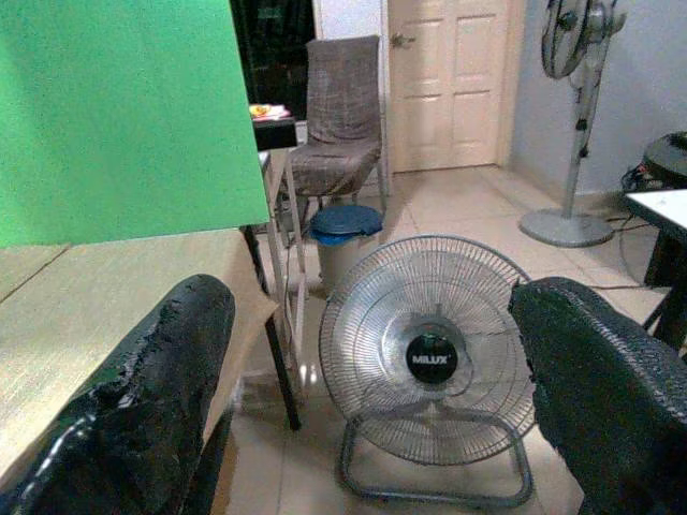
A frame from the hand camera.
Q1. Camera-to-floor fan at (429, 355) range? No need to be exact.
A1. approx. 75 cm

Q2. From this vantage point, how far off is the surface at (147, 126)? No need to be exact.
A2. approx. 47 cm

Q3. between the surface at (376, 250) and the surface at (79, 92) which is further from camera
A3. the surface at (376, 250)

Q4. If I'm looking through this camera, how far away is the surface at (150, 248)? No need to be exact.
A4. approx. 51 cm

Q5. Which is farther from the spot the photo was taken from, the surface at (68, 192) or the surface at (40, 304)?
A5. the surface at (68, 192)

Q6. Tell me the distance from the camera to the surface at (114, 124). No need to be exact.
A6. approx. 48 cm

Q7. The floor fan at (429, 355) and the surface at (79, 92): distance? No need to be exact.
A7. approx. 62 cm

